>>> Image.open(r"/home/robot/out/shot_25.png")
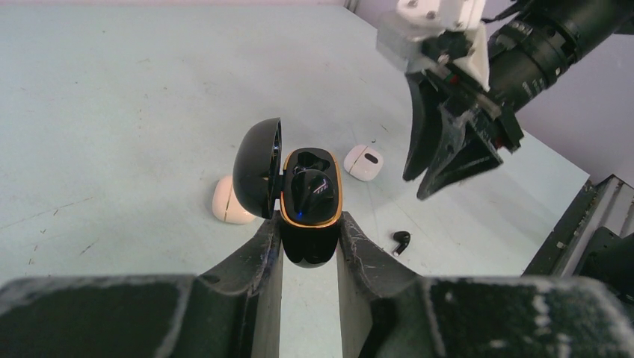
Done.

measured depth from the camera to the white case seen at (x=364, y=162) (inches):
15.6
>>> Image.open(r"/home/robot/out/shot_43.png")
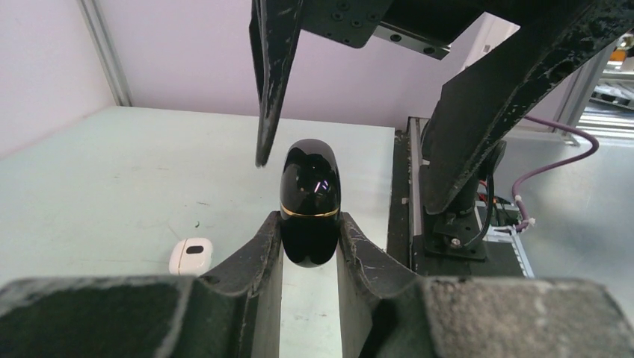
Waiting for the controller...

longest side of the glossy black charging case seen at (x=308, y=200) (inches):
2.0
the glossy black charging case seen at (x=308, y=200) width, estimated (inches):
0.9
